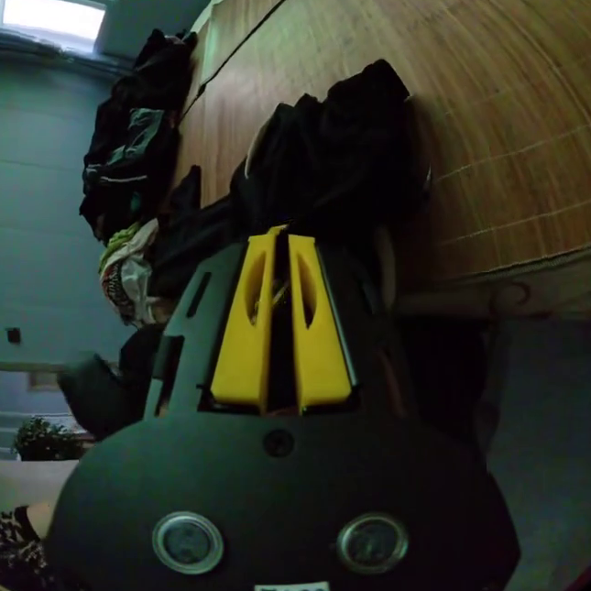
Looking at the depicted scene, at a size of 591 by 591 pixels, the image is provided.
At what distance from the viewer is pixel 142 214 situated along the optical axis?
96.8 centimetres

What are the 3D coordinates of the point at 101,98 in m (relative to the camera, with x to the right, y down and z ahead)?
(-1.948, -1.852, 1.587)

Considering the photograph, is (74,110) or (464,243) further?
(74,110)

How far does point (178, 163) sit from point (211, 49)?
0.498 metres

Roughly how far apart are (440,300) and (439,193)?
0.113 meters

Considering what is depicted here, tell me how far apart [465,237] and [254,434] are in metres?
0.262

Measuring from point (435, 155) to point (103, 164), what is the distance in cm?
129.8

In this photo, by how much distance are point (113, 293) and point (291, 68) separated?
110.2cm

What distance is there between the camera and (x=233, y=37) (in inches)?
22.00

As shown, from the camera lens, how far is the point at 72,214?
62.09 inches

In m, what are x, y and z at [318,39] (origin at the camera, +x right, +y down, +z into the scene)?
(0.049, -0.478, 0.330)

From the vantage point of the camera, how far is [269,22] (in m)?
0.427

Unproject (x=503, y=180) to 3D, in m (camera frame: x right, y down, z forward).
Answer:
(0.207, -0.102, 0.187)

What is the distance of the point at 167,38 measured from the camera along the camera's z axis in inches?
29.04

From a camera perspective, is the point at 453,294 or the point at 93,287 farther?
the point at 93,287

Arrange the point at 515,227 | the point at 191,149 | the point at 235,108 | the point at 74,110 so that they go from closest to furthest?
the point at 515,227 → the point at 235,108 → the point at 191,149 → the point at 74,110

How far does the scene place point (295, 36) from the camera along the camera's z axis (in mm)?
370

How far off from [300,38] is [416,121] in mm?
372

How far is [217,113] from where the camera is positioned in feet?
1.946

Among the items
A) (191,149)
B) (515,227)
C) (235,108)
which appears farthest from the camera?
(191,149)

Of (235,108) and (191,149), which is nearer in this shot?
(235,108)

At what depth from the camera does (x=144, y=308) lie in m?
1.000

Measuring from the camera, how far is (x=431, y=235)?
249 mm
